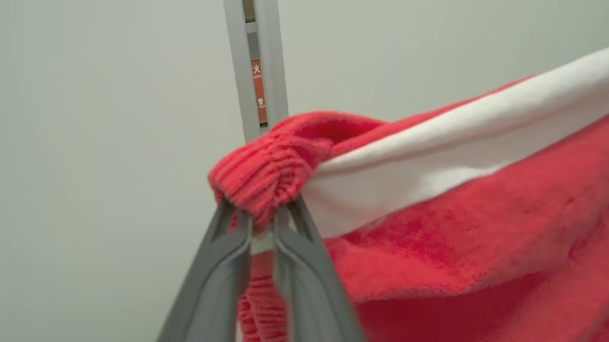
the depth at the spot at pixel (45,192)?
about 515 millimeters

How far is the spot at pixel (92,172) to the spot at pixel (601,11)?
about 1142 millimeters

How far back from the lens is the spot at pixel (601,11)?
about 924 millimeters

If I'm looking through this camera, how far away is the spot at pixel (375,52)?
about 690 millimeters

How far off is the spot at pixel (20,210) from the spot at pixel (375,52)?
about 648 millimeters

